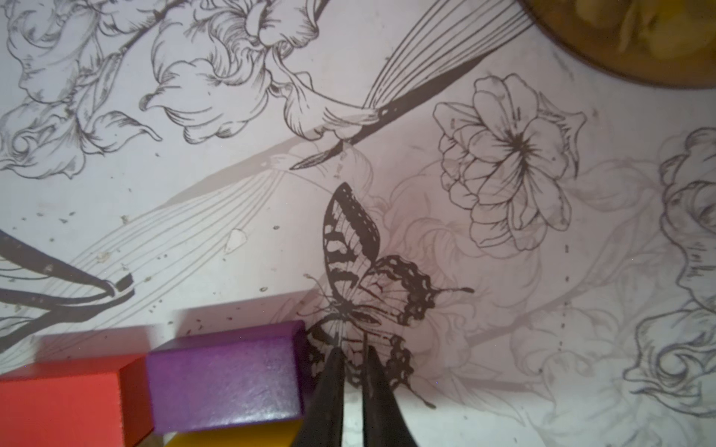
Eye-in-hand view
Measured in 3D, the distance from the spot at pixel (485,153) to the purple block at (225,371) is 0.126 m.
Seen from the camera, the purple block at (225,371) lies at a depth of 0.093 m.
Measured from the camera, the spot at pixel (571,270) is 0.096 m away.
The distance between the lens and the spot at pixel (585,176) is 0.096 m.
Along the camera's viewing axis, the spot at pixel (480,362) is 0.099 m out.
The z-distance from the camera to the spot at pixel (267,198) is 0.107 m.
